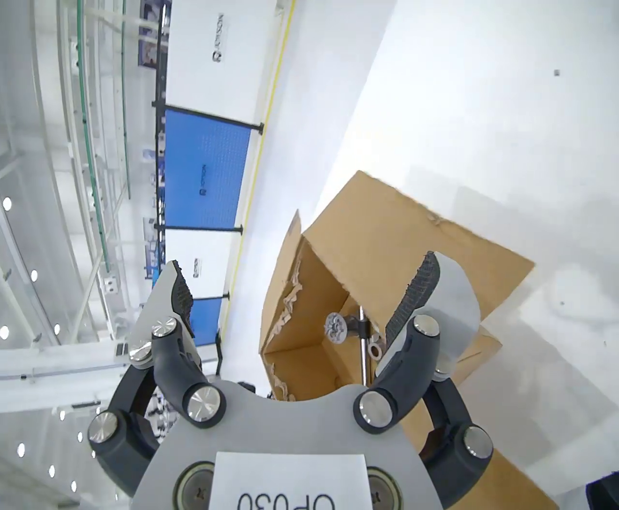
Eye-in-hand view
depth at the spot at pixel (316, 58)	1.77 m
the spot at pixel (261, 147) camera depth	2.85 m
farther object (the spot at pixel (186, 109) | the spot at pixel (471, 126))	the spot at pixel (186, 109)
